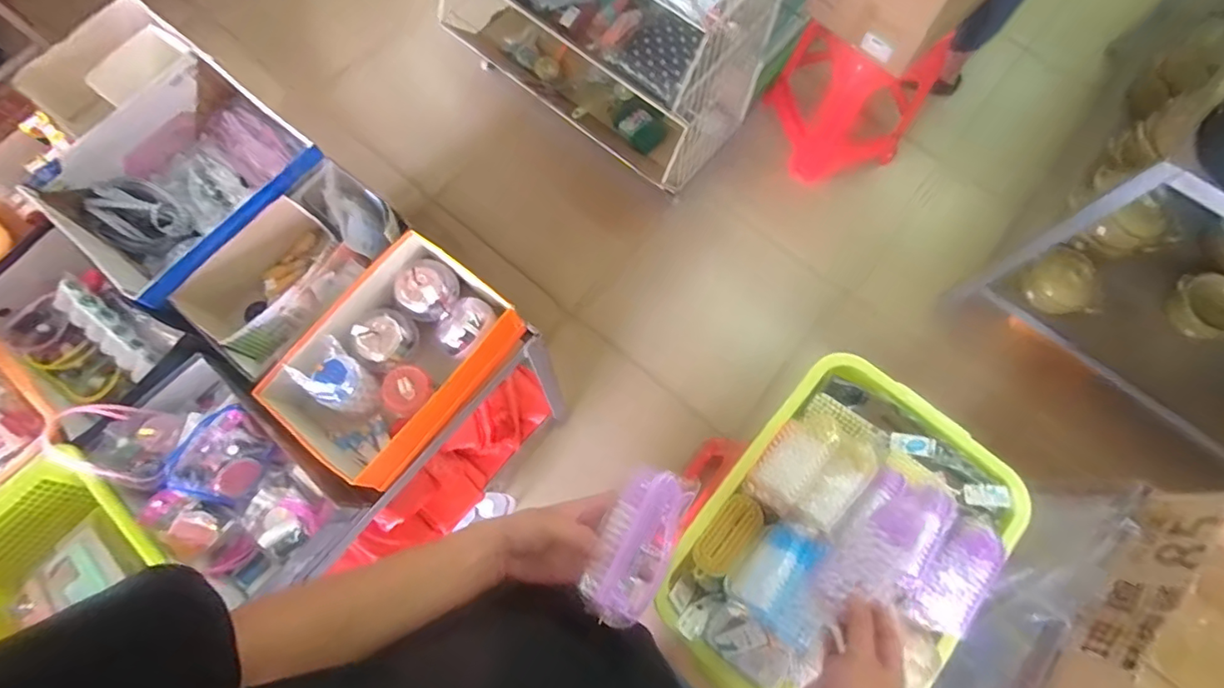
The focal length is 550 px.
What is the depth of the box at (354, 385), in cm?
81.7
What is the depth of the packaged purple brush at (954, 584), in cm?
69.3
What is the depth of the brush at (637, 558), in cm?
53.1
